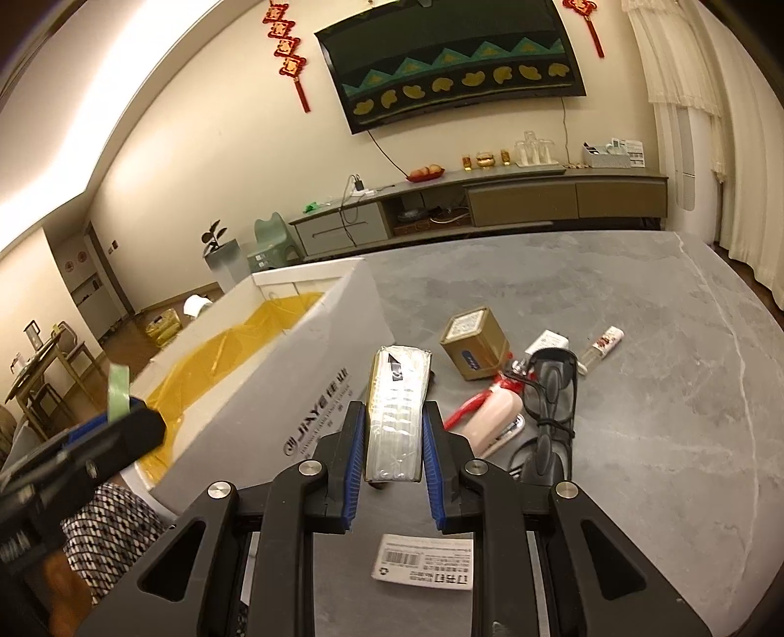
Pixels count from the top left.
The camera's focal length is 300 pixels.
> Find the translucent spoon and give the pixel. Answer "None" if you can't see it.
None
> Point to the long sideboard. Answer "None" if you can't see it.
479,205
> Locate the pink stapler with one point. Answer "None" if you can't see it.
494,416
